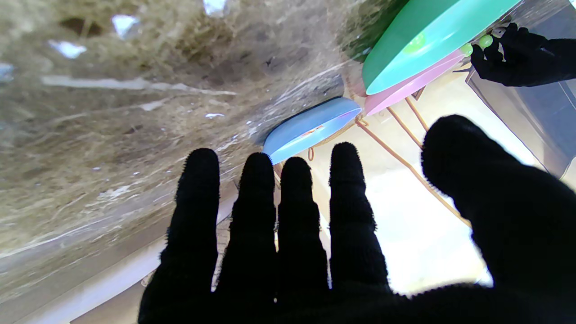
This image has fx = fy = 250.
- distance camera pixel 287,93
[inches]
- 7.5 inches.
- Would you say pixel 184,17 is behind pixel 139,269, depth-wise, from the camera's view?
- No.
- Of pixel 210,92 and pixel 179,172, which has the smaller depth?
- Pixel 210,92.
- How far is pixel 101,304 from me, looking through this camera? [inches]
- 18.0 inches.
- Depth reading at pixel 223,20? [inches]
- 3.6 inches.
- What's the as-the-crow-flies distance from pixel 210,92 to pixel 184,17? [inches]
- 2.1 inches.
